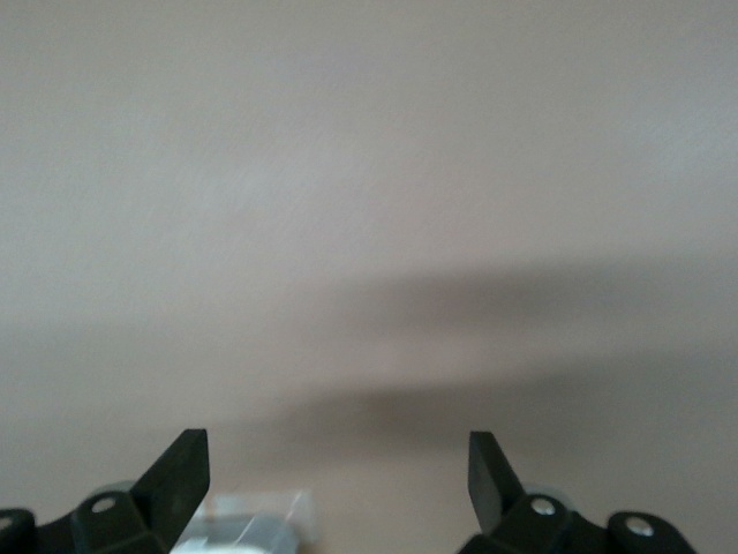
What's the z-distance of point [347, 407] from the camera? Answer in a sentence. Answer: From the viewpoint of this photo, point [347, 407] is 244 mm away.
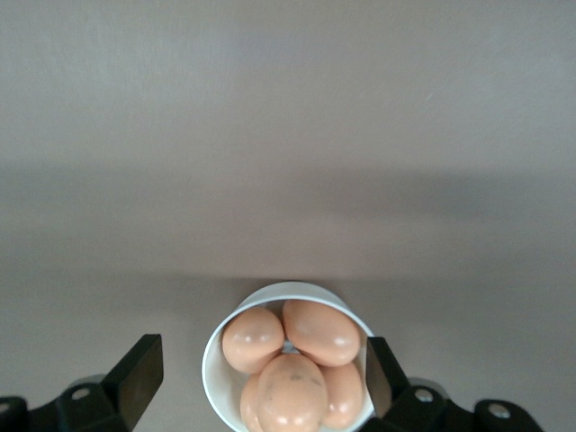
What's the z-distance of point [393, 131] from the camera? Answer in a sentence. Answer: From the viewpoint of this photo, point [393, 131] is 227 mm away.
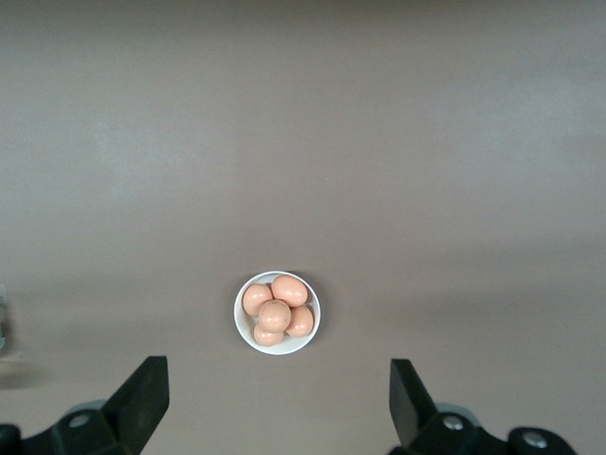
What's the z-distance of point [565, 90] from the camera? Answer in a sentence. Answer: From the viewpoint of this photo, point [565, 90] is 515 mm away.
